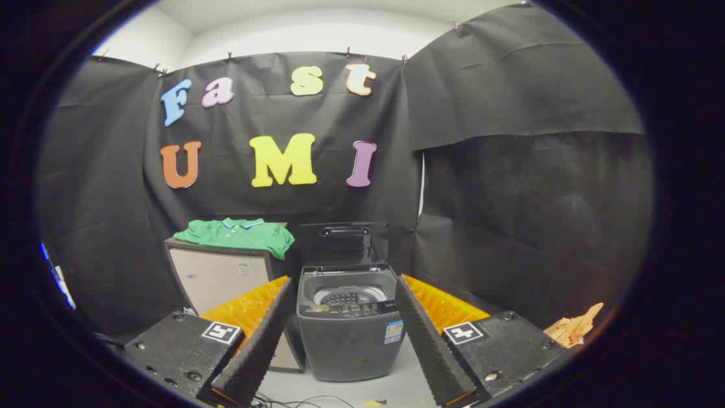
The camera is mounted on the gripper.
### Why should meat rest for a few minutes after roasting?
Resting helps the meat keep more of its juices when it is cut.

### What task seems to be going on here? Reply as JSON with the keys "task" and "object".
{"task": "loading laundry into a washing machine", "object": "green shirt"}

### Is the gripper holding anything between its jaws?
No, it's empty.

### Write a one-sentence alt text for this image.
A wide-angle gripper view of a room hung with black cloth, with colourful letters above a cabinet and an open top-loading washing machine.

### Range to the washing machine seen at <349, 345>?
0.592 meters, roughly.

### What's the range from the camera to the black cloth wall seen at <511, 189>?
0.651 meters, roughly.

